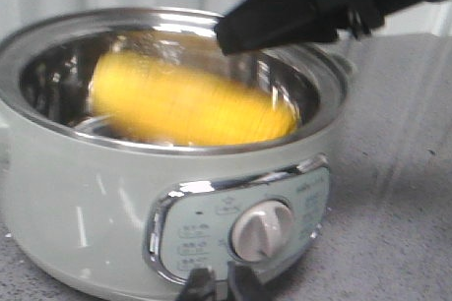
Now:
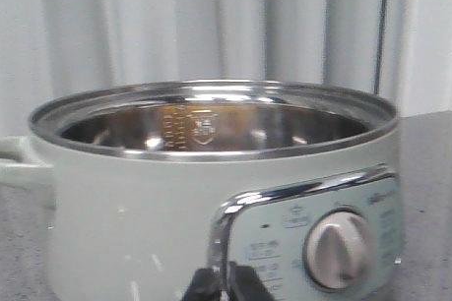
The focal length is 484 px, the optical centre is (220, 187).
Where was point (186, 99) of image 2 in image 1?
[154, 28]
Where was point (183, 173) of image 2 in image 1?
[129, 160]
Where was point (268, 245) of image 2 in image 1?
[199, 227]
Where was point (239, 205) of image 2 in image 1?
[179, 192]
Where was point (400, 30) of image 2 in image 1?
out of view
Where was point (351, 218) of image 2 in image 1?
[276, 208]
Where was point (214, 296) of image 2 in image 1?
on the gripper
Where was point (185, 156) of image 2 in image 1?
[134, 147]
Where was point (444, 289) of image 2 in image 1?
[362, 241]
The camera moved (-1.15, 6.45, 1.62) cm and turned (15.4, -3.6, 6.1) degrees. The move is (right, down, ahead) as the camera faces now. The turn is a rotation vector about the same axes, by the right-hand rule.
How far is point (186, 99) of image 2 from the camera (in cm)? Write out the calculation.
Same point in image 1: (154, 28)
Lens distortion: small
Corrected for the turn = (154, 28) rotated by (-15.4, 3.6, -6.1) degrees = (178, 170)
Shift in y = 170 - 99 = 71 px
Pixels from centre = 170 - 187 = -17 px
Depth = (focal length × move down - pixels from centre × move ahead) / shift = (484 × 6.45 - (-17) × 1.62) / 71 = (3121.8 - (-27.54)) / 71 = 3149.34 / 71 = 44.4 cm
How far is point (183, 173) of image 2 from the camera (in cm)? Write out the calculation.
Same point in image 1: (129, 160)
Lens distortion: small
Corrected for the turn = (129, 160) rotated by (-15.4, 3.6, -6.1) degrees = (163, 300)
Shift in y = 300 - 173 = 127 px
Pixels from centre = 300 - 187 = 113 px
Depth = (focal length × move down - pixels from centre × move ahead) / shift = (484 × 6.45 - 113 × 1.62) / 127 = (3121.8 - 183.06) / 127 = 2938.74 / 127 = 23.1 cm
